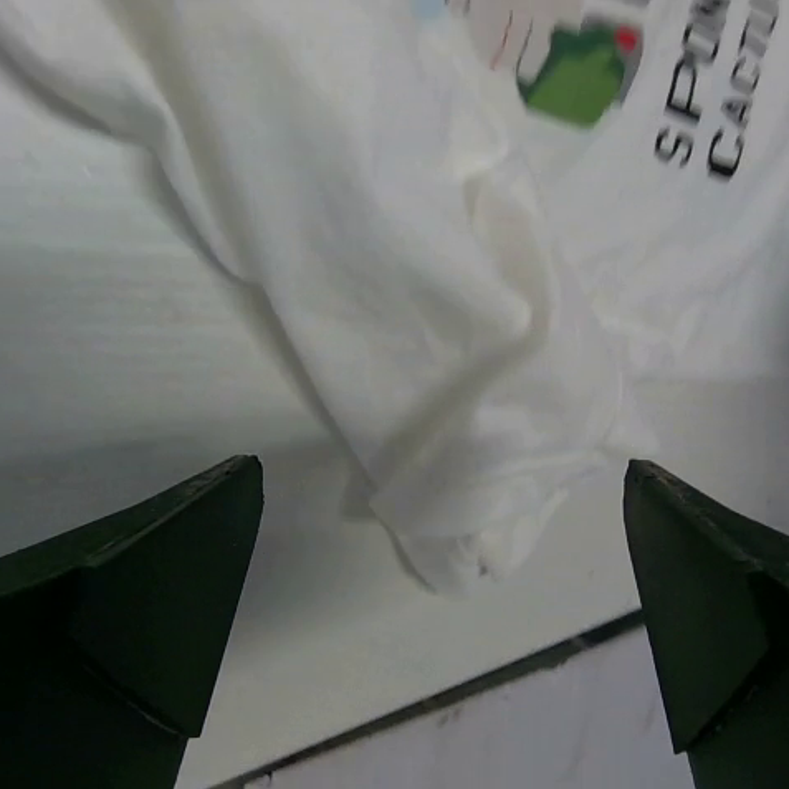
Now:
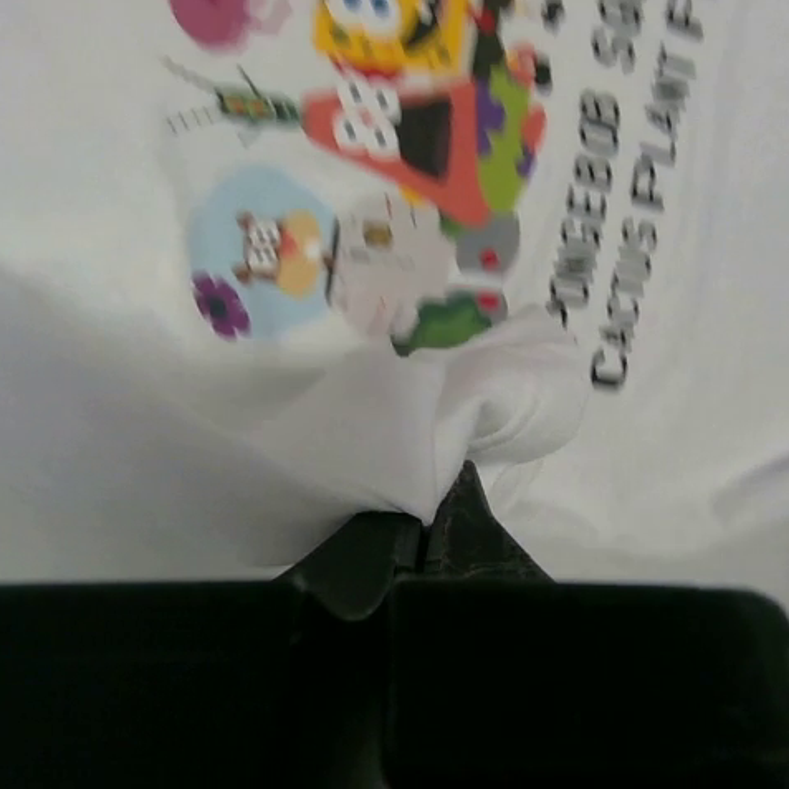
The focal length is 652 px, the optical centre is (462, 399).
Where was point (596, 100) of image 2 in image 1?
out of view
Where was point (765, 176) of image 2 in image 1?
out of view
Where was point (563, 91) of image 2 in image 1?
out of view
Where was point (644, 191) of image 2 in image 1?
out of view
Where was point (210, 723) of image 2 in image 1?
on the gripper
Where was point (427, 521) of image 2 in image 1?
on the gripper
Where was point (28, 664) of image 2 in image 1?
on the gripper
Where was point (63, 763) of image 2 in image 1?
on the gripper
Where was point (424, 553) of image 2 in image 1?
on the gripper
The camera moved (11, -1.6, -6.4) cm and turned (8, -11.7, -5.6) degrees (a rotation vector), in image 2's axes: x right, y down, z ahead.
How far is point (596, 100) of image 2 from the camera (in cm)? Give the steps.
Same point in image 1: out of view, so can't triangulate
Depth ≈ 29.6 cm
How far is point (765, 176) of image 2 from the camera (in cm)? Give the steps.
Same point in image 1: out of view, so can't triangulate
Depth ≈ 34.3 cm
